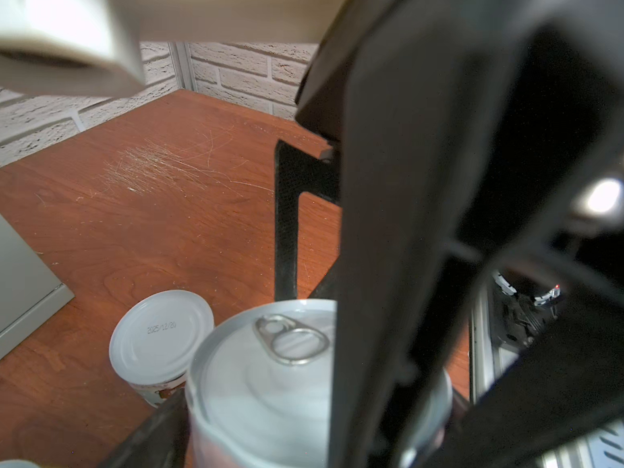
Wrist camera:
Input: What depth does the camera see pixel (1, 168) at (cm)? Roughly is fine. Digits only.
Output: 43
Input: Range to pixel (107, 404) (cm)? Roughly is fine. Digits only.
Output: 23
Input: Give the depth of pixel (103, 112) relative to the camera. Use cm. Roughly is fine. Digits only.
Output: 58
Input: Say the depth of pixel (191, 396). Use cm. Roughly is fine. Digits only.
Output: 8
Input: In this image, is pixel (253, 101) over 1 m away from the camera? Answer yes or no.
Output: no
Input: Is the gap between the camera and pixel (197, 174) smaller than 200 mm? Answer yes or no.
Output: no
